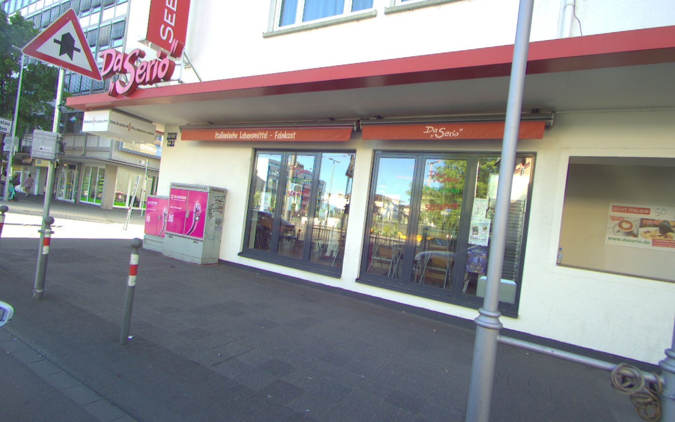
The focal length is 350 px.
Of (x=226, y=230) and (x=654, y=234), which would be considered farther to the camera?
(x=226, y=230)

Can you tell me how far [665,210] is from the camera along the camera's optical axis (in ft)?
19.4

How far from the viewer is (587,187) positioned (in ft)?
21.3

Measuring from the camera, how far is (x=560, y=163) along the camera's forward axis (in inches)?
193

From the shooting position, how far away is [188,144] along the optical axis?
901 cm

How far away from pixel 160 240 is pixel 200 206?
5.92 feet

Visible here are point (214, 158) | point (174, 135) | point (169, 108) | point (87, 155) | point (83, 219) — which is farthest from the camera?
point (87, 155)

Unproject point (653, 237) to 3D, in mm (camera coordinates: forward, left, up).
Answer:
(5980, -5424, -279)

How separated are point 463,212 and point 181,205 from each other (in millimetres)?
6271

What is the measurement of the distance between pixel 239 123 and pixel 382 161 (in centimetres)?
361

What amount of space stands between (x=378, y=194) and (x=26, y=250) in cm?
741

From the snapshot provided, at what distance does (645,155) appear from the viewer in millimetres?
4518

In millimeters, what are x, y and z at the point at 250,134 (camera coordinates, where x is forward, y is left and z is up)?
(7453, 1898, 1772)

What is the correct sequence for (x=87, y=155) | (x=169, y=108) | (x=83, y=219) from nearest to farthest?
(x=169, y=108) < (x=83, y=219) < (x=87, y=155)

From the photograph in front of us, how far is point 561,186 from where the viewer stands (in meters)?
4.97

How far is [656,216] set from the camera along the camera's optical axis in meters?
5.96

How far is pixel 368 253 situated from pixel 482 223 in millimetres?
2032

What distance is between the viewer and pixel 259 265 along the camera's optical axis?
7.61 metres

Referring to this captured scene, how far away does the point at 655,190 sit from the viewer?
601cm

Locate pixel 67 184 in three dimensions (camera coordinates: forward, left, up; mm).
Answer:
(27557, 21551, 2742)

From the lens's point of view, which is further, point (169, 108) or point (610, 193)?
point (169, 108)

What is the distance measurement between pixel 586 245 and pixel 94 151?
29980 mm

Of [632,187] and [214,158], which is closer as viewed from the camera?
[632,187]
